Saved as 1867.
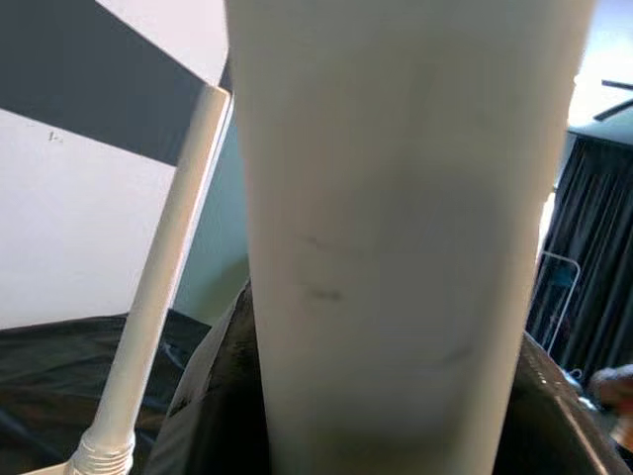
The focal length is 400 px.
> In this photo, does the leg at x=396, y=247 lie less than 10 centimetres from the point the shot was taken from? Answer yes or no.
Yes
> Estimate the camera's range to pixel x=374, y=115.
4.9 centimetres
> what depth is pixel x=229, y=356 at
6.2 centimetres
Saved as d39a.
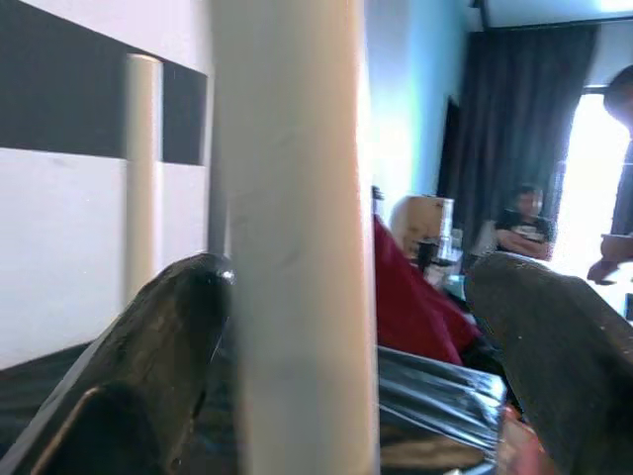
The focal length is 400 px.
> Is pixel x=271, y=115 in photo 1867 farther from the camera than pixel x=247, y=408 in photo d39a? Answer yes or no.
No
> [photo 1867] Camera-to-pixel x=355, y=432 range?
5.7 centimetres
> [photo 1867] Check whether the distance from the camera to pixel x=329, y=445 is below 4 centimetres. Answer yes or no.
No
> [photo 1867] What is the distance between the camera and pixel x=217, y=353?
6.4 centimetres
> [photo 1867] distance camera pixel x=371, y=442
5.7 centimetres
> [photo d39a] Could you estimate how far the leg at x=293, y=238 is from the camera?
7.4 centimetres
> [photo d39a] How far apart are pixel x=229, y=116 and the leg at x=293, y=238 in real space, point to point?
2.5 centimetres
